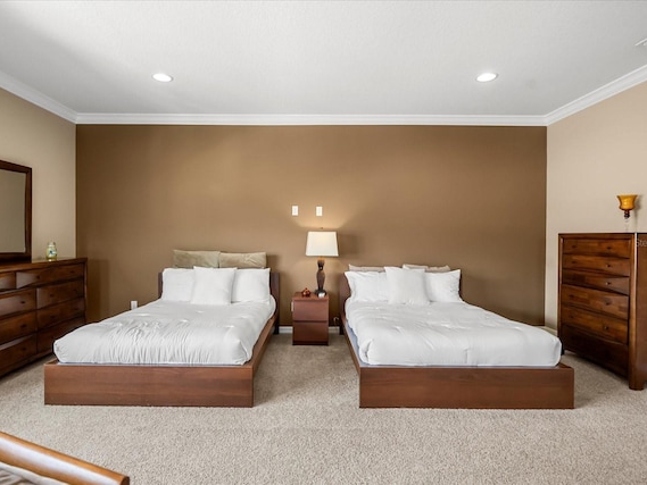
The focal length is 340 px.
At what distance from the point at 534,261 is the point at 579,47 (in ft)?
8.41

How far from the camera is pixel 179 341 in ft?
7.88

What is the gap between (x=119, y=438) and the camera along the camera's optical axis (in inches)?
79.0

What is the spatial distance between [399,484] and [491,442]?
0.73 meters

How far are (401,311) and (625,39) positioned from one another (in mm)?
2818

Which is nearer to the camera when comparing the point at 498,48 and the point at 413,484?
the point at 413,484

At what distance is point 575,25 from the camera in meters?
2.48

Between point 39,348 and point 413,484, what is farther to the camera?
point 39,348

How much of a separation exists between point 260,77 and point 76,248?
128 inches

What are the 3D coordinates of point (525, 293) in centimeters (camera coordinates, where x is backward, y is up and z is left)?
(-443, -66, -262)

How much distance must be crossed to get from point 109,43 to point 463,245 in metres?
4.26

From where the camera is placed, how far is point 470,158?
4390mm

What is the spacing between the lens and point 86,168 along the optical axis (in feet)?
13.9

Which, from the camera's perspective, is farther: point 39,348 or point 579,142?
point 579,142

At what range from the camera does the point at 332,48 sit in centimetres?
272

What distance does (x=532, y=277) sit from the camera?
4.43m

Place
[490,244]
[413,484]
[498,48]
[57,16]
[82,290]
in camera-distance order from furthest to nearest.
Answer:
[490,244]
[82,290]
[498,48]
[57,16]
[413,484]

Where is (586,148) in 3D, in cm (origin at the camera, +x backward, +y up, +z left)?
(-386, 106, -295)

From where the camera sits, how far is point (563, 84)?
3456 millimetres

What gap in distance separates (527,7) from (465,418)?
9.18 feet

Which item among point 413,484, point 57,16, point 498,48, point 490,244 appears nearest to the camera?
point 413,484

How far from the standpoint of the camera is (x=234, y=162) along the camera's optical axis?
14.1ft

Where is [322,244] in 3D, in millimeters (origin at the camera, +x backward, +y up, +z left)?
(-3956, -27, 17)
